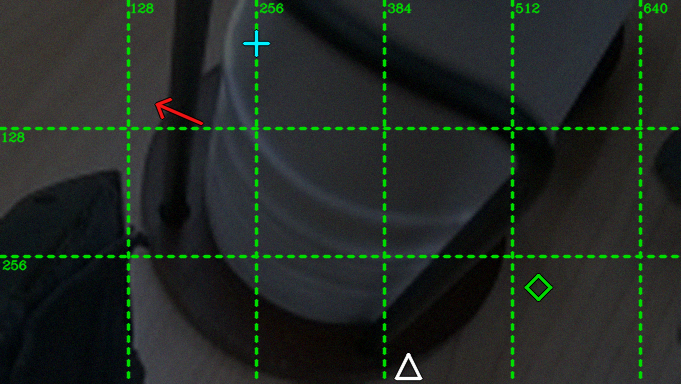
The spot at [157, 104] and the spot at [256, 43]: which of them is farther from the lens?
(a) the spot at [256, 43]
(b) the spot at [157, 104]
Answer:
(b)
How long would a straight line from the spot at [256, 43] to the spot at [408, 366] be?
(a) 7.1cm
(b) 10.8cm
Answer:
(b)
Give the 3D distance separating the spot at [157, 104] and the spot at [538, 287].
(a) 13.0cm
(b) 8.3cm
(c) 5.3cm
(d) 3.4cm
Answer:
(a)
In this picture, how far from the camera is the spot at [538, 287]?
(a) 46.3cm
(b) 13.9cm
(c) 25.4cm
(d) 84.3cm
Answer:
(c)
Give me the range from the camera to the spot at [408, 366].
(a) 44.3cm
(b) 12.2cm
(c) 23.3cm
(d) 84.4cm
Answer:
(c)
